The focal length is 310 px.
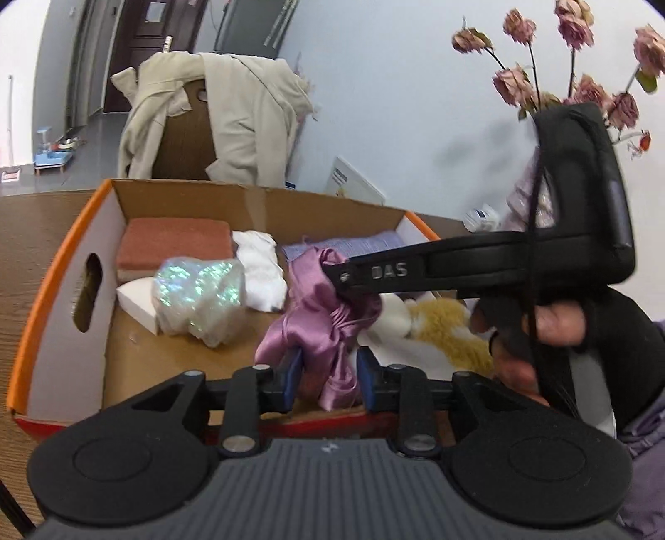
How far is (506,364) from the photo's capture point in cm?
12.4

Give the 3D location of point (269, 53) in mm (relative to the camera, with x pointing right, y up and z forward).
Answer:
(-531, 1932, 2137)

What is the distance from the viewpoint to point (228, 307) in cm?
18.6

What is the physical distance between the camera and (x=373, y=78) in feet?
3.583

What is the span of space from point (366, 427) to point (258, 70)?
909 mm

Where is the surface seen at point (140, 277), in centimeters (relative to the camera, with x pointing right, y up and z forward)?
(-14.7, 0.0, 20.7)

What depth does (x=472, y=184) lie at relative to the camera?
2.440ft

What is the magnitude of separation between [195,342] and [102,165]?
2.552 metres

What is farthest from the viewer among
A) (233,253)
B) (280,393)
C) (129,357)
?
(233,253)

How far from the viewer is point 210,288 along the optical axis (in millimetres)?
183

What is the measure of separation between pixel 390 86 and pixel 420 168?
1.292 ft

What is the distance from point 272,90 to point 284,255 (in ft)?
2.229

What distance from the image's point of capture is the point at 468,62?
0.687m

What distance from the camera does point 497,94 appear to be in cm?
62.6

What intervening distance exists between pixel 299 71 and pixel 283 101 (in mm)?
1334

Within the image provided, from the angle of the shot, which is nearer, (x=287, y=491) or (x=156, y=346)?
(x=287, y=491)

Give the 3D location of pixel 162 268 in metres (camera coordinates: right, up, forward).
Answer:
(-0.112, 0.006, 0.184)

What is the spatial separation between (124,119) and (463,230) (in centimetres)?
404.0

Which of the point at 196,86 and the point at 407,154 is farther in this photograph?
the point at 407,154

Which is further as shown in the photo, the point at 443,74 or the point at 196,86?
the point at 443,74

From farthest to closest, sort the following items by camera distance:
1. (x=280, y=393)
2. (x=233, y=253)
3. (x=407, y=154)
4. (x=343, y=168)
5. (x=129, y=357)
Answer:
1. (x=343, y=168)
2. (x=407, y=154)
3. (x=233, y=253)
4. (x=129, y=357)
5. (x=280, y=393)

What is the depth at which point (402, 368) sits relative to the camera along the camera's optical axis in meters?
0.103

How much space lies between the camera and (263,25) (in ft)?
6.318
